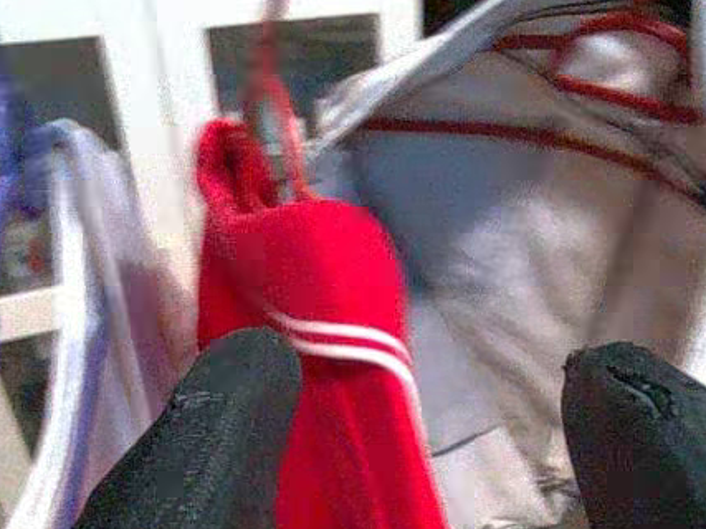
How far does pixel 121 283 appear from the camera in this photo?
0.28m

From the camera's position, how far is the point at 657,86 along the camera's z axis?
27.4cm

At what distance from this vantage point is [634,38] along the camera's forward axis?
27.4 cm

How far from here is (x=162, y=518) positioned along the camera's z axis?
2.36 inches

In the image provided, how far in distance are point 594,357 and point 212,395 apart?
5.2 cm

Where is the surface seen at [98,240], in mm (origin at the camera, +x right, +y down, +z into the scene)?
(-101, -9, 270)

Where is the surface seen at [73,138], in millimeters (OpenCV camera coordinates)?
(-107, -48, 263)

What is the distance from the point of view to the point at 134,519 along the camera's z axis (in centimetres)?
6.0

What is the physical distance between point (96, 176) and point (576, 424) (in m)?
0.23

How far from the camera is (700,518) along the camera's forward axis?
59 millimetres

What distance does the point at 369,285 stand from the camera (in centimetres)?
17.5

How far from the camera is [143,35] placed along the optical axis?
81.0 cm

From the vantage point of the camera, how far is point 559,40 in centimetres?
27.8

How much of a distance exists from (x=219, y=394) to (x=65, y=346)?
0.620 feet

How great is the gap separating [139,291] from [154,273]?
19mm

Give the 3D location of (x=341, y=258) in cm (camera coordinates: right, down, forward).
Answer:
(-0.3, -0.1, 17.7)
